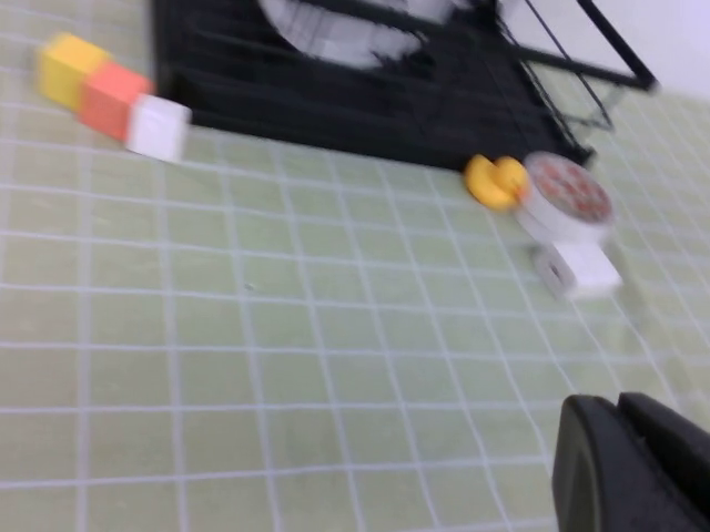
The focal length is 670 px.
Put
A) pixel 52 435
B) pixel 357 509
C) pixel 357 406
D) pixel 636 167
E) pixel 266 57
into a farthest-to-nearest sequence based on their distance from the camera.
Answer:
pixel 636 167 > pixel 266 57 > pixel 357 406 > pixel 357 509 > pixel 52 435

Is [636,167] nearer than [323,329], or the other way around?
[323,329]

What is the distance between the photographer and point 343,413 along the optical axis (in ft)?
1.34

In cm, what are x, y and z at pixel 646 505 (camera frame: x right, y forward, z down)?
(3.4, 7.8, 2.7)

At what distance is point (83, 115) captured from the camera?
0.48 m

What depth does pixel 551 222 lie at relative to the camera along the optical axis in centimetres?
58.9

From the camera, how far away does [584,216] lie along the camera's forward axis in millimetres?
613

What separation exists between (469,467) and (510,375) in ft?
0.30

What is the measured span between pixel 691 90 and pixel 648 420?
3.428ft

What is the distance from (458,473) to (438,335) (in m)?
0.11

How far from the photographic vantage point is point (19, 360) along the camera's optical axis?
356 millimetres

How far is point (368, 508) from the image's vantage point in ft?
1.23

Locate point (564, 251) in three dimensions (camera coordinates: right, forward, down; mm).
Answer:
(178, 561, -20)

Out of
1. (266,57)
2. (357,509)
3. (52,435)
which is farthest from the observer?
(266,57)

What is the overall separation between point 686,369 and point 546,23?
1.642 feet

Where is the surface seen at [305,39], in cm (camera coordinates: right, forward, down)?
(-4.1, 61.8, -21.7)

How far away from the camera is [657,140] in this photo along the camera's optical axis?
846mm

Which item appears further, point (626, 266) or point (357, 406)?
point (626, 266)

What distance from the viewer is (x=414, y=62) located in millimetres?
702

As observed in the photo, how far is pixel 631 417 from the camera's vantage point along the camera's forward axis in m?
0.10

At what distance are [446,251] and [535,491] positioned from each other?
202 mm

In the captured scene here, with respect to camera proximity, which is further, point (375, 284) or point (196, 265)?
point (375, 284)

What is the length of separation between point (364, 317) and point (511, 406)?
0.12m
